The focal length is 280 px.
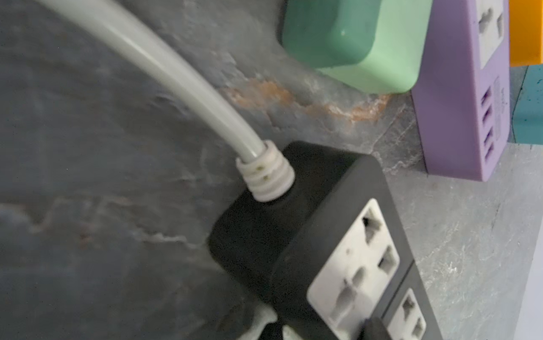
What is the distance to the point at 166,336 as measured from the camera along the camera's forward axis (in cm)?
8.6

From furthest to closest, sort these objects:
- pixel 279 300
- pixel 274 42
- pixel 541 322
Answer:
pixel 541 322 > pixel 274 42 > pixel 279 300

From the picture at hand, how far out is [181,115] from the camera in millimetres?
80

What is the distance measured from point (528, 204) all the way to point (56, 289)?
0.527 meters

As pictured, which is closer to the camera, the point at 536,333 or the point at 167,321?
the point at 167,321

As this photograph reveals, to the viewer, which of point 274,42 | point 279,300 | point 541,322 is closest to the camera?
point 279,300

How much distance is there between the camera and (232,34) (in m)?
0.084

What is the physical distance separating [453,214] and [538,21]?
0.136m

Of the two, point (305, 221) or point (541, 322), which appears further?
point (541, 322)

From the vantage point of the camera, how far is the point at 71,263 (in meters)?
0.072

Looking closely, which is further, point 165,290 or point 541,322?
point 541,322

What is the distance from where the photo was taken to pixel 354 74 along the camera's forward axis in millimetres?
92

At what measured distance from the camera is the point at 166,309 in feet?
0.280

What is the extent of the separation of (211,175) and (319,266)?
39 millimetres

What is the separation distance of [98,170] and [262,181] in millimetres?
37

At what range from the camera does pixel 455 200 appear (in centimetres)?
19.7

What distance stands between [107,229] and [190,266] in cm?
2.4

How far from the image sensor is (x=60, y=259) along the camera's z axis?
0.070 meters

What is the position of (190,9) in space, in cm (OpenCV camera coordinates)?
(-2.0, -3.8, 7.7)

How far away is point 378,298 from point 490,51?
11.7 centimetres

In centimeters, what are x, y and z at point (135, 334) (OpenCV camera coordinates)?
(-3.5, 4.1, 8.2)

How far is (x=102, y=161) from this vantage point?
0.236 ft

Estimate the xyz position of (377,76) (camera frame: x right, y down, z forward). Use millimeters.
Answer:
(35, -28, 89)
